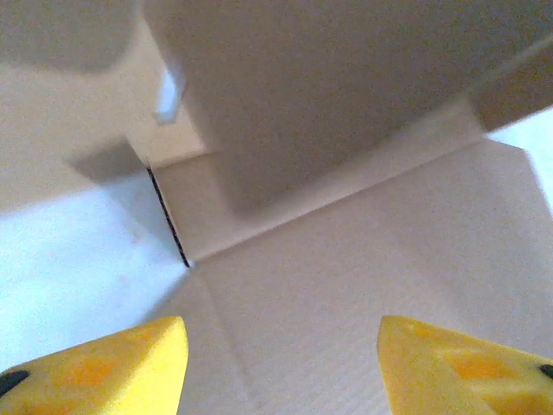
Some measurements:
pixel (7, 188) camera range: 13.6cm
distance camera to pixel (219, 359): 16.9cm
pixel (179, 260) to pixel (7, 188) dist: 7.6cm
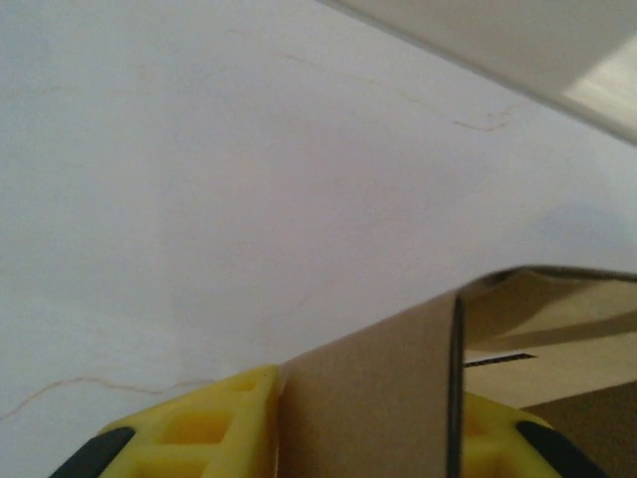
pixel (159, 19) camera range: 24.0cm
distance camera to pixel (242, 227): 20.4cm
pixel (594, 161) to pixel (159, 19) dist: 37.0cm
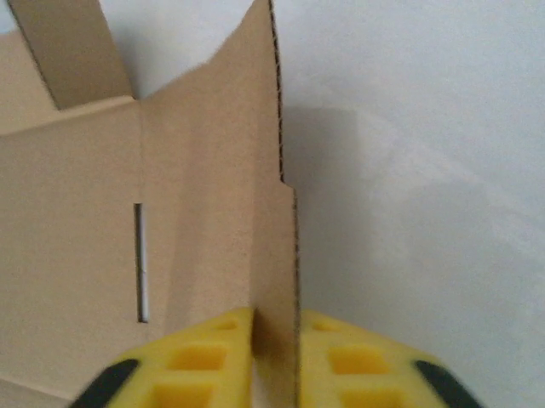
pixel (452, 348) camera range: 10.6cm
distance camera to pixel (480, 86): 10.4cm
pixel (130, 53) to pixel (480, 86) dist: 15.9cm
